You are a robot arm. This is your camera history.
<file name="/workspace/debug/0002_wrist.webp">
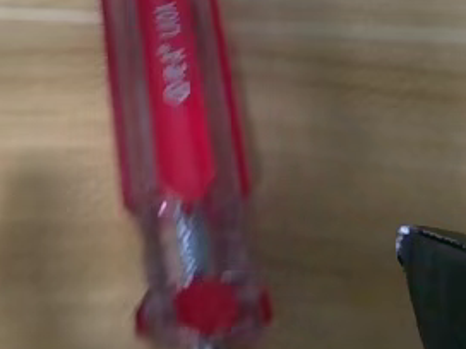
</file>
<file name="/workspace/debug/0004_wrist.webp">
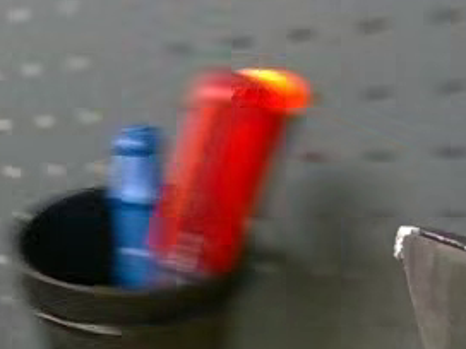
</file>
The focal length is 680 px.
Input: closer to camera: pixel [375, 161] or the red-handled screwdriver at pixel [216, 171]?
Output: red-handled screwdriver at pixel [216, 171]
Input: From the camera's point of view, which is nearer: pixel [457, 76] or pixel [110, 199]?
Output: pixel [457, 76]
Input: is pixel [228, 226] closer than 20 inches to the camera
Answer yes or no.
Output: Yes
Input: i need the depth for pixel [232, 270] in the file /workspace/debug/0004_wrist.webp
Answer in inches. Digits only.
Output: 9.4
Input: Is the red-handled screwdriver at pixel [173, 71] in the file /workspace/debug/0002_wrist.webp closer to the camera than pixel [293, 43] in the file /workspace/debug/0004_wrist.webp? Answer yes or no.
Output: Yes
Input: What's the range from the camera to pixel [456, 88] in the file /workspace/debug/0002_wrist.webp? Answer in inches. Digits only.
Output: 5.7
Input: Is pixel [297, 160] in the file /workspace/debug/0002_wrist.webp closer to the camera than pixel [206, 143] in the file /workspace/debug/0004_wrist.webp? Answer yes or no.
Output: Yes
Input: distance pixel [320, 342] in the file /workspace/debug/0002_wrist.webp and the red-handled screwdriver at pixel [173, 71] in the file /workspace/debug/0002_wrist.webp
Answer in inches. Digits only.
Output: 2.2
